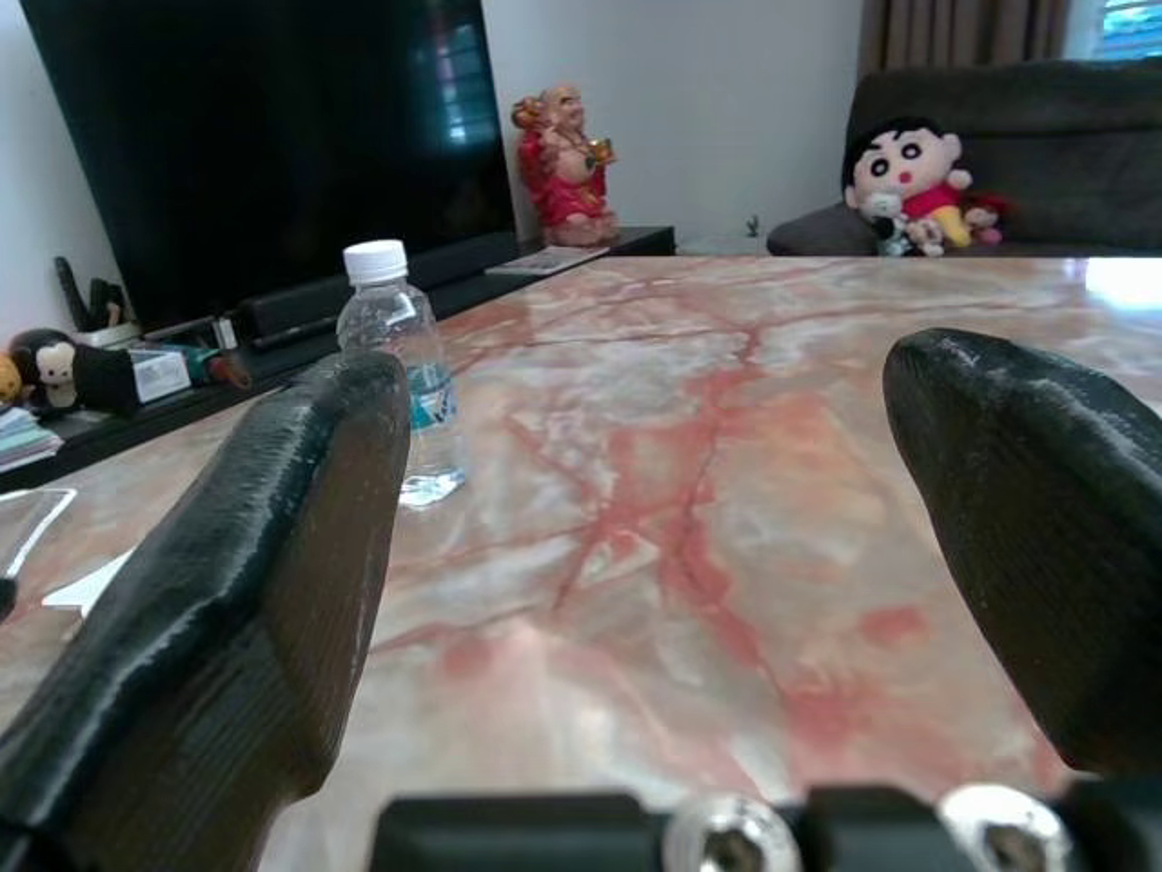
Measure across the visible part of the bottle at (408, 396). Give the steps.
True span ~ 13.7 cm
Edges: (358, 246), (442, 498)
Span in the image = sqrt((442 - 358)**2 + (498 - 246)**2) = 266 px
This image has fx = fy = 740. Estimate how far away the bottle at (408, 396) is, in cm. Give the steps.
Distance from the camera = focal length * true span / span in the image = 740 * 13.7 / 266 = 38.1 cm
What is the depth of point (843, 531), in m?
0.328
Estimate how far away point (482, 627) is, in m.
0.299
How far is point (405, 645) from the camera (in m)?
0.294
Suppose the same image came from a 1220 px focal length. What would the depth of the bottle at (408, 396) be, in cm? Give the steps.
Distance from the camera = focal length * true span / span in the image = 1220 * 13.7 / 266 = 62.8 cm
